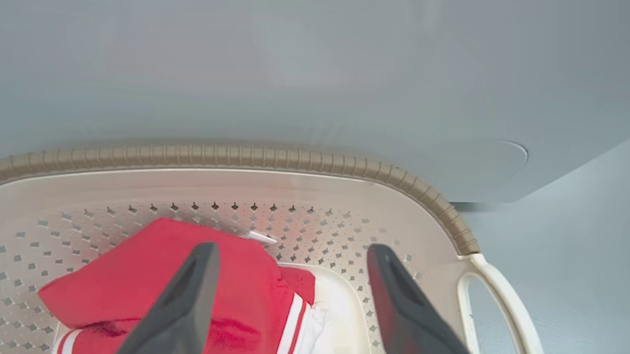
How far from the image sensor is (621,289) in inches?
14.07

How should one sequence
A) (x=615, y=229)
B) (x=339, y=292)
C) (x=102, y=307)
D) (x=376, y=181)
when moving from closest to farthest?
(x=102, y=307) → (x=376, y=181) → (x=339, y=292) → (x=615, y=229)

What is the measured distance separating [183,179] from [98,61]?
0.072 metres

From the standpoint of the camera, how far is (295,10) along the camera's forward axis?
15.5 cm

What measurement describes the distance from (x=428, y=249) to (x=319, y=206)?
0.241ft

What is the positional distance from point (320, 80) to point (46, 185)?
0.498ft

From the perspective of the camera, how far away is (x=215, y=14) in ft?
0.495

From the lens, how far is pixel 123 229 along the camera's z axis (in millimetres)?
229

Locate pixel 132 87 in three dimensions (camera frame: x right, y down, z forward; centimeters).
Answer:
(-8.7, -4.2, 17.8)

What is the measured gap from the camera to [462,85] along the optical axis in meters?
0.212

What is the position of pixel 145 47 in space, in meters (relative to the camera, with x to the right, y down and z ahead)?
(-0.072, -0.054, 0.160)

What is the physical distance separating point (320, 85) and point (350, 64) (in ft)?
0.063

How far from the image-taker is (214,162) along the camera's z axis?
0.199 m

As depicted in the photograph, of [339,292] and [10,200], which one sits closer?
[10,200]

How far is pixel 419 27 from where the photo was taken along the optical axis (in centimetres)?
17.1

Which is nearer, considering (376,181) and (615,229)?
(376,181)

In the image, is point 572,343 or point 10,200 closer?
point 10,200

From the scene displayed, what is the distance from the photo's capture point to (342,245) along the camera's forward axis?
265 millimetres

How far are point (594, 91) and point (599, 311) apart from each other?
0.759 ft

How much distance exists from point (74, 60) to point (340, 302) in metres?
0.228

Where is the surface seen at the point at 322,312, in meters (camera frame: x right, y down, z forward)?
(0.005, 0.104, 0.272)

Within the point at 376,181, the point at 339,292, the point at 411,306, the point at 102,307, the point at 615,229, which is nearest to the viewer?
the point at 411,306

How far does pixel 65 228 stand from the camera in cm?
21.4
